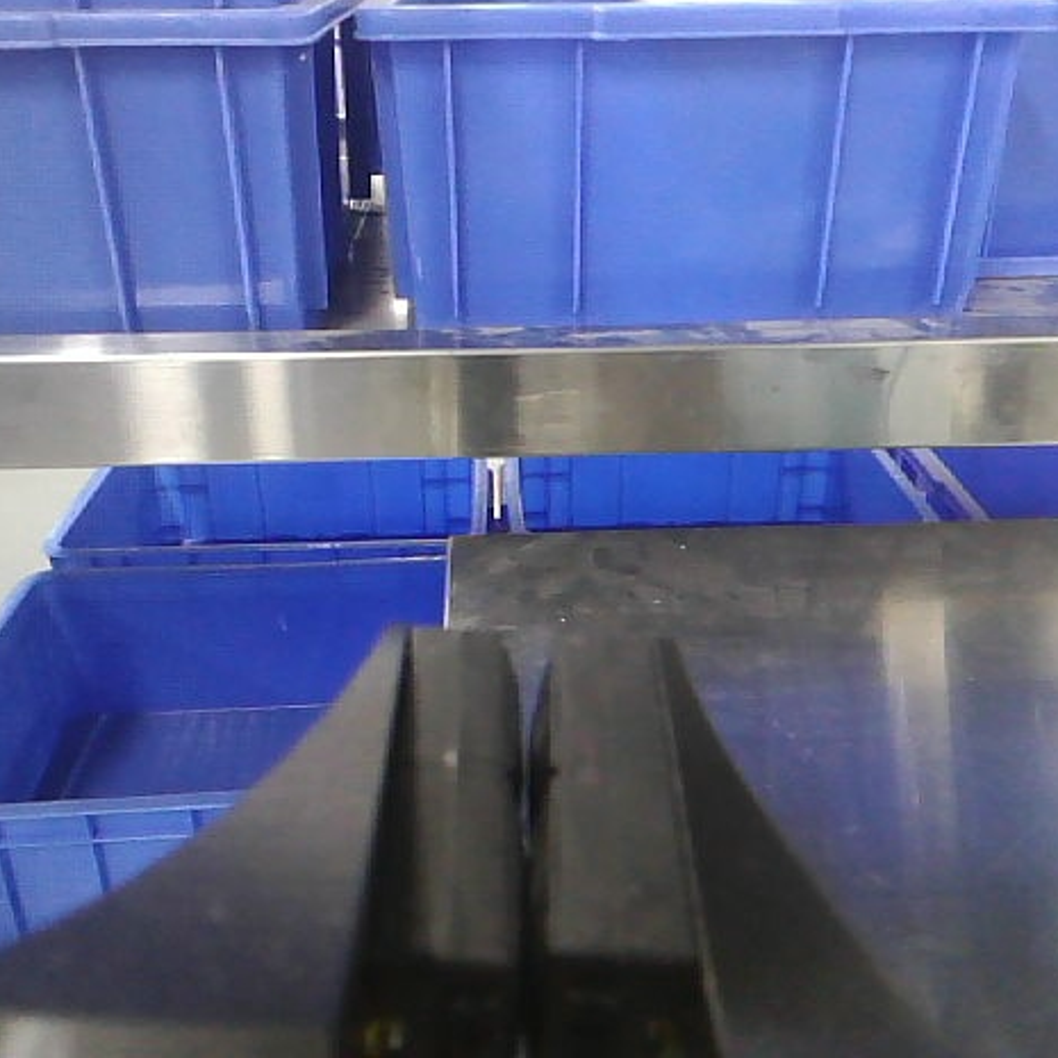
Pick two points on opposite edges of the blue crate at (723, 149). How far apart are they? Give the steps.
True span ≈ 32.4 cm
Endpoints: (382, 153), (998, 146)
Span in pixels = √((998 − 382)² + (153 − 146)²) = 616 px
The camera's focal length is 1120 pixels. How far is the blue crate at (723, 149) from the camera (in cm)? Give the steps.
Depth = focal length × true span ÷ span in pixels = 1120 × 32.4 ÷ 616 = 58.9 cm
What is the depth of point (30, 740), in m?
1.009
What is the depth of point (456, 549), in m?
0.583
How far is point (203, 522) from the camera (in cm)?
136.4
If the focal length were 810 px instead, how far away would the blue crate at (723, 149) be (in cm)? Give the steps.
Depth = focal length × true span ÷ span in pixels = 810 × 32.4 ÷ 616 = 42.6 cm
